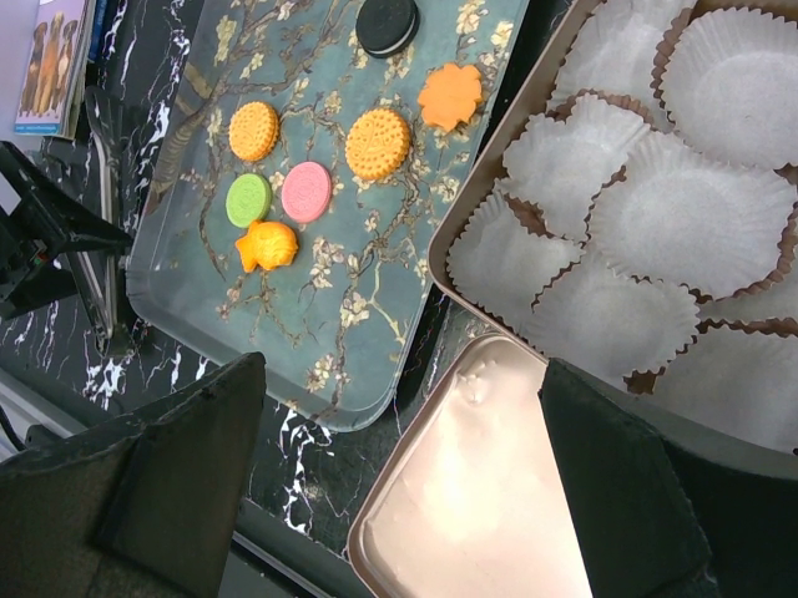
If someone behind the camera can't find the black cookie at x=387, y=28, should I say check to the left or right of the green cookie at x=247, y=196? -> right
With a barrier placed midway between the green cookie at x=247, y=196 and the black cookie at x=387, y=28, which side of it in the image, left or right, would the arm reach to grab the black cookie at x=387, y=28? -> right
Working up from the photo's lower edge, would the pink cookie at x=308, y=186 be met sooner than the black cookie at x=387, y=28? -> yes
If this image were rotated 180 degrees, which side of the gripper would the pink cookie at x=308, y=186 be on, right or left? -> right
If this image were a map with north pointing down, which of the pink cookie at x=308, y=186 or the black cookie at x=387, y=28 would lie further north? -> the pink cookie
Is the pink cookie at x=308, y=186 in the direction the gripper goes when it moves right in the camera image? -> no
